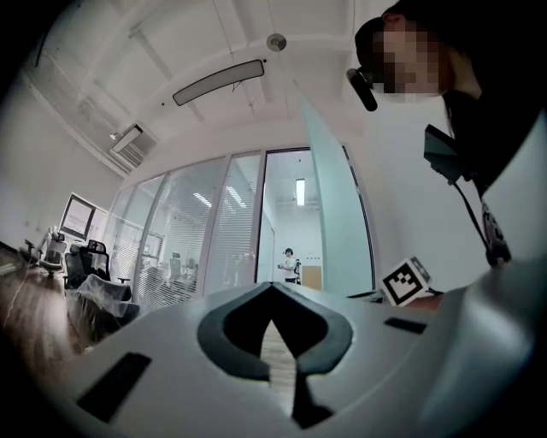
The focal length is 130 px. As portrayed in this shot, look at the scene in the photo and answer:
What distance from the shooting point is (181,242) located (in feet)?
3.799

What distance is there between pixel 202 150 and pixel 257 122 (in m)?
0.894

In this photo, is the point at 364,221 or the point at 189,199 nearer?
the point at 364,221

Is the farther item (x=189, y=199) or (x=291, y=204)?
(x=291, y=204)

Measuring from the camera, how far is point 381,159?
3.133 ft

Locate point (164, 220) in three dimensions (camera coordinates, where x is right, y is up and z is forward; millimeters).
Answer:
(-1326, -17, 1319)

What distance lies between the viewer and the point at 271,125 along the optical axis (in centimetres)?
153.1

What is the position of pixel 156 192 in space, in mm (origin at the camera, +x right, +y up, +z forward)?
(-1760, 410, 1560)

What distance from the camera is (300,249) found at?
4267 mm

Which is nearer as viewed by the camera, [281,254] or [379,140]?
[379,140]

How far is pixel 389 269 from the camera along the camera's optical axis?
0.722 metres

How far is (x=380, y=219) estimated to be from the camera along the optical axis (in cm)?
86.0

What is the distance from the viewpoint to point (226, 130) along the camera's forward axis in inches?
67.08

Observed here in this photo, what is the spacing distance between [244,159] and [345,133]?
1235mm

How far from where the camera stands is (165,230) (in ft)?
4.145

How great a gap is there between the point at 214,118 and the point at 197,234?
7.524 ft

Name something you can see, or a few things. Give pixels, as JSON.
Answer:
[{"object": "door", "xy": [332, 230]}, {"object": "person", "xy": [289, 263]}]

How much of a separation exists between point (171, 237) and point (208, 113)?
91.18 inches
